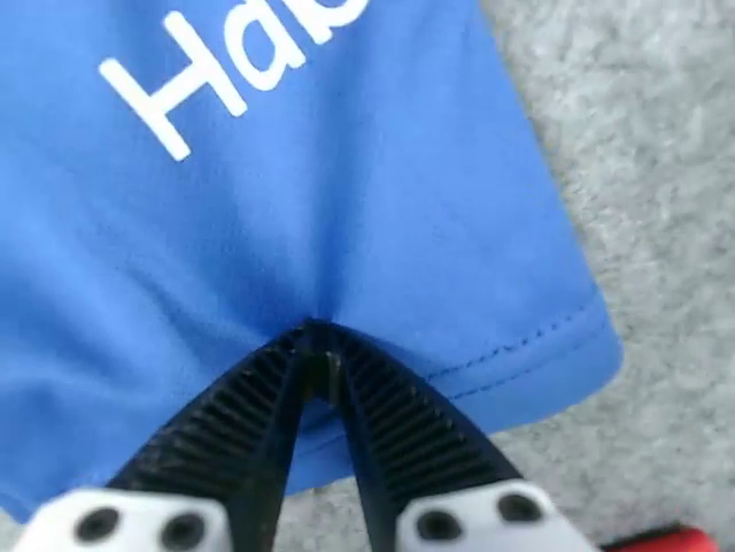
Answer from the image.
Say the depth of the white lettering seen at x=217, y=70.

92 millimetres

Estimate depth: the spot at x=539, y=109.

94 millimetres

Compute the depth difference, the spot at x=530, y=308 minus the spot at x=265, y=500.

21 millimetres

In this picture, how far from the camera is the spot at x=304, y=173?

99 millimetres

Can you tell if the spot at x=718, y=265 is more than 200 millimetres away from the camera? (yes/no)

no

In this picture, how far from the camera is the spot at x=485, y=405?

119 millimetres

